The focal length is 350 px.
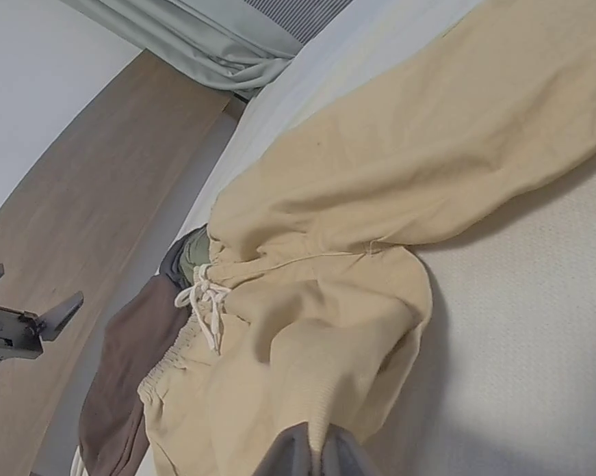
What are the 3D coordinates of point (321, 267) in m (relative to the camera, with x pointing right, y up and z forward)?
(0.016, -0.020, 0.239)

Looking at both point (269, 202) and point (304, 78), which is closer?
point (269, 202)

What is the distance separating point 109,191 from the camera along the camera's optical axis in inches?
38.91

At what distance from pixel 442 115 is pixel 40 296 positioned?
3.270ft

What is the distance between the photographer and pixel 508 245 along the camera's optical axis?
0.139 metres

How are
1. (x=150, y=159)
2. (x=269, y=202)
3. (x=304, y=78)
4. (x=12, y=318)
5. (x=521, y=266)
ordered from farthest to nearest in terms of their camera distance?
1. (x=150, y=159)
2. (x=304, y=78)
3. (x=12, y=318)
4. (x=269, y=202)
5. (x=521, y=266)

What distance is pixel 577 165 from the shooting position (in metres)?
0.117

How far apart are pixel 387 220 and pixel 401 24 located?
0.360 metres

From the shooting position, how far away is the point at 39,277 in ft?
2.697

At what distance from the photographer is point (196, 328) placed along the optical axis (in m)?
0.396

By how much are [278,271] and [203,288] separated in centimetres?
13.2

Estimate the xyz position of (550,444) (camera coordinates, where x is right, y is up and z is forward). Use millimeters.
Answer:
(77, -64, 86)

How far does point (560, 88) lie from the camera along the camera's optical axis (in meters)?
0.124

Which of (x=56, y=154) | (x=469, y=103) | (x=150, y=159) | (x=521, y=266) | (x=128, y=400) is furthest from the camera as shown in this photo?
(x=150, y=159)

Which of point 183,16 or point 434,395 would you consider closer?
point 434,395

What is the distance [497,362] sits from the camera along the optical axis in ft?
0.384

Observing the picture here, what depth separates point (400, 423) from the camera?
13.9 centimetres

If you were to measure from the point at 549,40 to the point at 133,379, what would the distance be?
0.570 metres

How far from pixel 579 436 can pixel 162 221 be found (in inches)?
42.90

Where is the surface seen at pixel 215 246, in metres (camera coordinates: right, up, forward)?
(-0.102, -0.010, 0.438)

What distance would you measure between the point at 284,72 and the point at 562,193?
115.1 cm

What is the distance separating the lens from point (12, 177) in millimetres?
867

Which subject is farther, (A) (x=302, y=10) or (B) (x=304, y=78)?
(A) (x=302, y=10)
